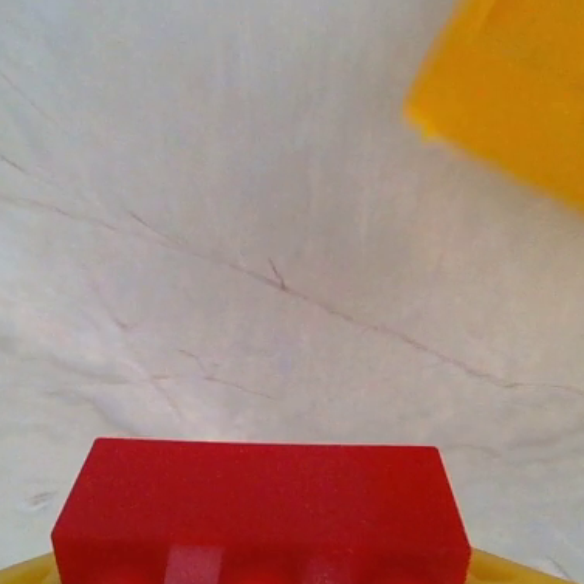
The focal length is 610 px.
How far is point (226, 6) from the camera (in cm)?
11.9
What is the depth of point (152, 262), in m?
0.140
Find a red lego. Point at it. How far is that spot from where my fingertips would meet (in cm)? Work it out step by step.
Where the fingertips would meet: at (256, 578), depth ≈ 9.3 cm
Red lego: at (251, 580), depth ≈ 6.8 cm
Ahead = object depth - fingertip depth = 6.8 - 9.3 = -2.5 cm
Right of the fingertips ≈ -0.1 cm
Down from the fingertips ≈ -0.9 cm
Straight-line distance = sqrt(ahead^2 + right^2 + down^2) = sqrt((-2.5)^2 + (-0.1)^2 + (-0.9)^2) = 2.7 cm
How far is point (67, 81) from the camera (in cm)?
12.7
